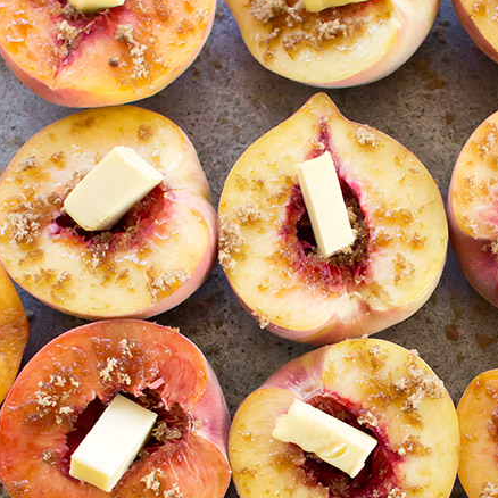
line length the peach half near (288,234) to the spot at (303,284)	1.7 cm
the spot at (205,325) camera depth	40.4 cm
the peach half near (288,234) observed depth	37.8 cm
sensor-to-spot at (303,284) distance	37.5 cm
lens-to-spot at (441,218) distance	38.2 cm
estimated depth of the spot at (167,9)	38.1 cm
